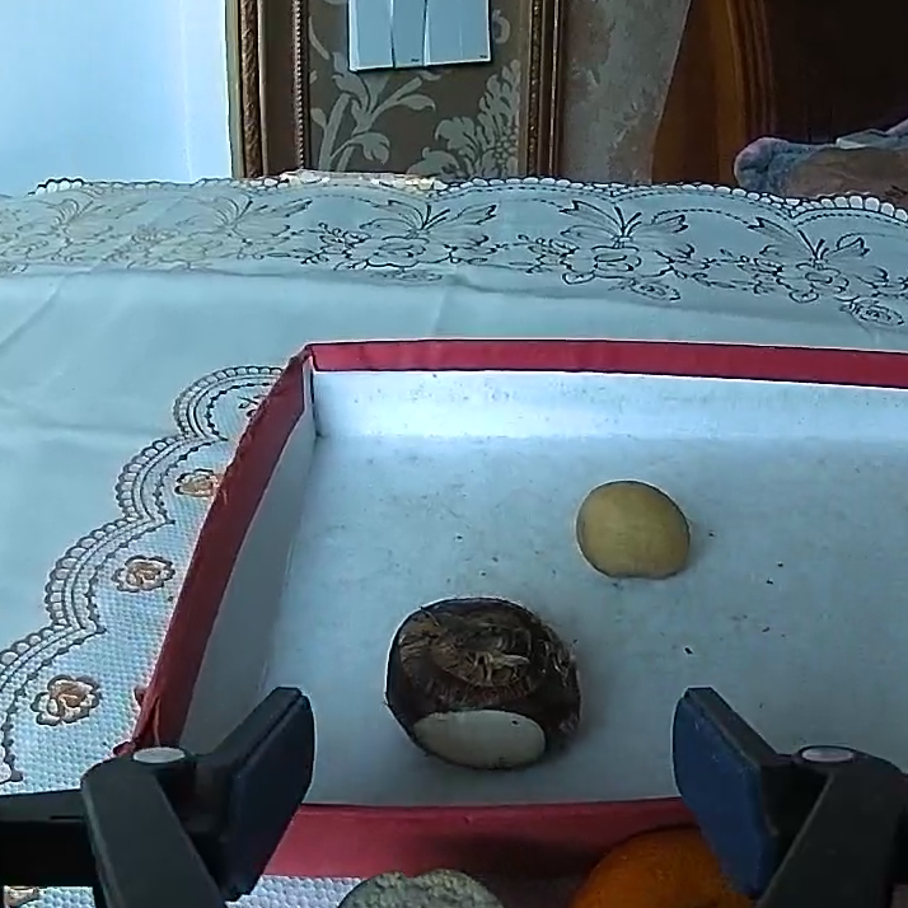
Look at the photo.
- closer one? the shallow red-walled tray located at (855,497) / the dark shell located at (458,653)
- It's the dark shell.
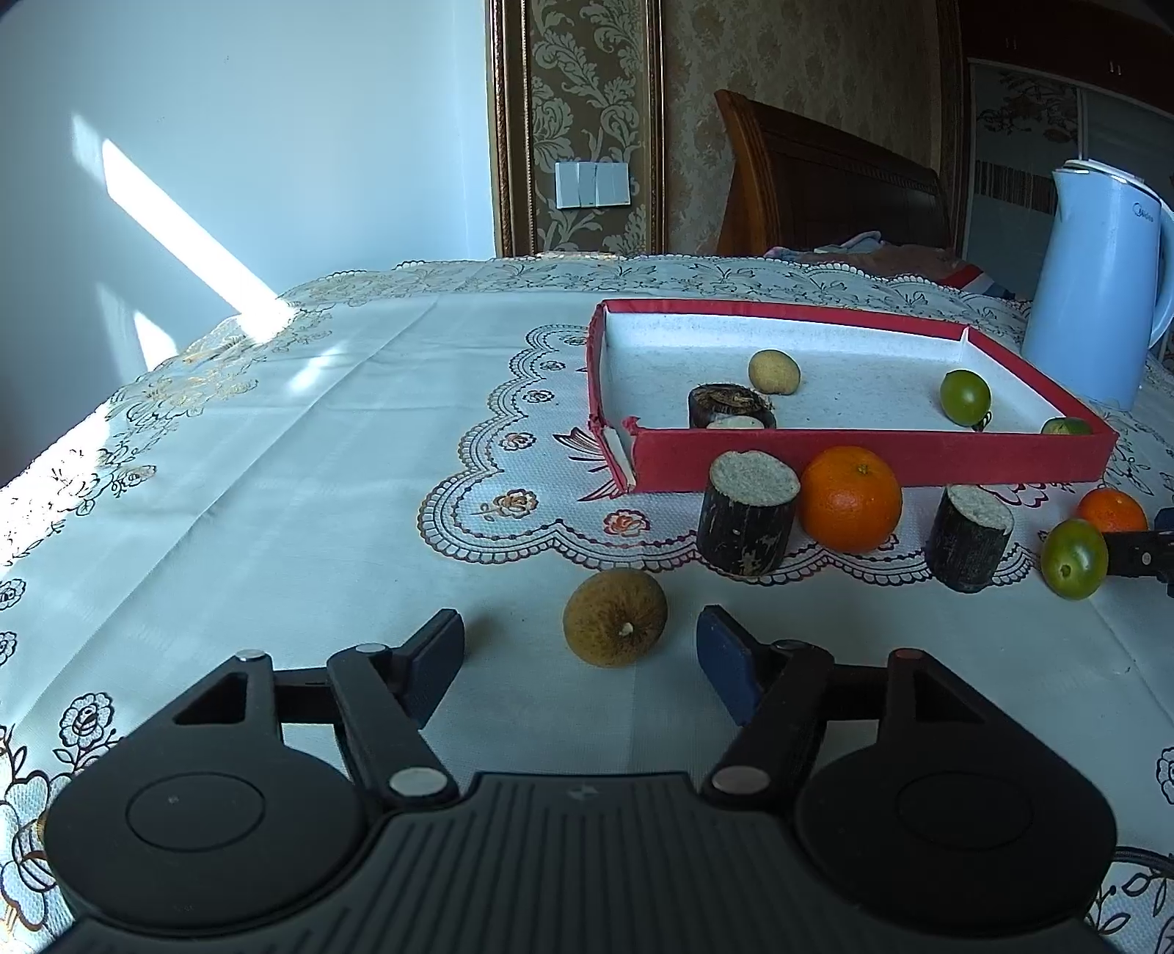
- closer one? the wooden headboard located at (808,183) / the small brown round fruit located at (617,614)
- It's the small brown round fruit.
